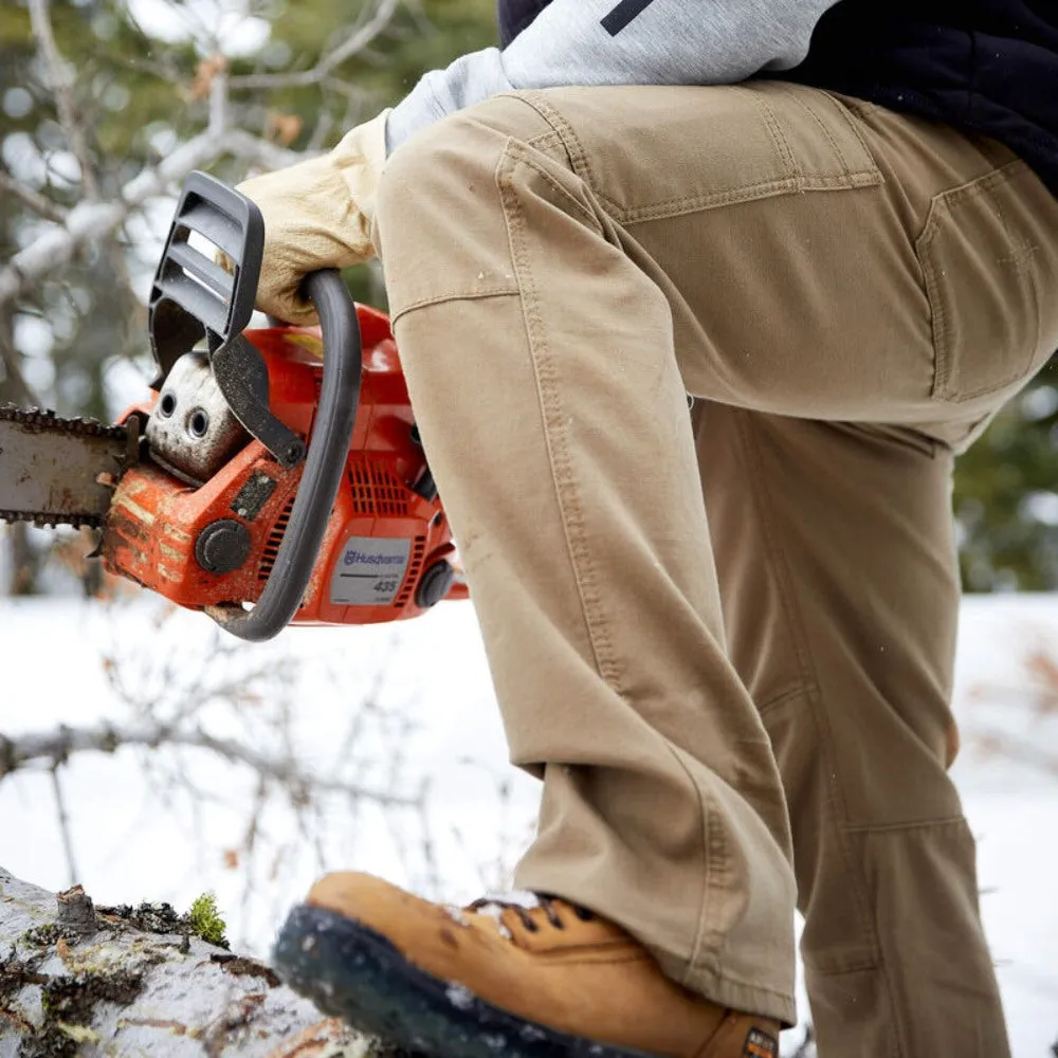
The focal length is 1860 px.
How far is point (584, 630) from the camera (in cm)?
84.8
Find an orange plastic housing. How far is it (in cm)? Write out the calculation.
Location: (263, 499)
Opposite edges: (102, 550), (425, 468)
Apparent size = sqrt((425 - 102)^2 + (550 - 468)^2) = 333 px
Physical size: about 21.7 cm
Depth = focal length * physical size / apparent size = 1860 * 21.7 / 333 = 121.2 cm
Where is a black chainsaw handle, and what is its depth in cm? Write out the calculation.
Location: (314, 466)
Opposite edges: (263, 640), (336, 272)
Apparent size = sqrt((336 - 263)^2 + (640 - 272)^2) = 375 px
Physical size: about 21.7 cm
Depth = focal length * physical size / apparent size = 1860 * 21.7 / 375 = 107.6 cm
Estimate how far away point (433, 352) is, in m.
0.88
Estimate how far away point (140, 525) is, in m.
1.19
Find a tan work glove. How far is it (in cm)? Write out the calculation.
Location: (317, 218)
Opposite edges: (262, 311), (385, 110)
Apparent size = sqrt((385 - 262)^2 + (311 - 110)^2) = 236 px
Physical size: about 13.7 cm
Depth = focal length * physical size / apparent size = 1860 * 13.7 / 236 = 108.0 cm
